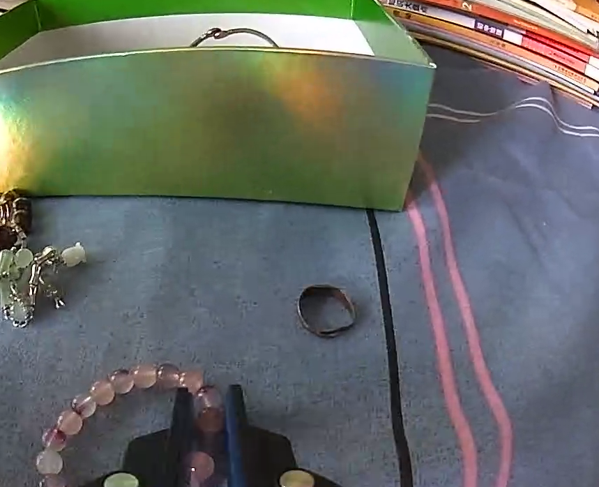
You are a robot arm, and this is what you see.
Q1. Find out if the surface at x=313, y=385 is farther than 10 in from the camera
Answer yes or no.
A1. no

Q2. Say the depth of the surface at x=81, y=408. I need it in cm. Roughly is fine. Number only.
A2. 12

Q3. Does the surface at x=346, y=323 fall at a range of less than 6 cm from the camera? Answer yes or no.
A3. no

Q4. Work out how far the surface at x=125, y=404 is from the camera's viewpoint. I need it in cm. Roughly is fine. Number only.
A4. 12

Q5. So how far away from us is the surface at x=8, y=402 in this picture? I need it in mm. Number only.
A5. 114

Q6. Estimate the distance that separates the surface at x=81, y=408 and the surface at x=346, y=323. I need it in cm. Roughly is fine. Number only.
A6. 10

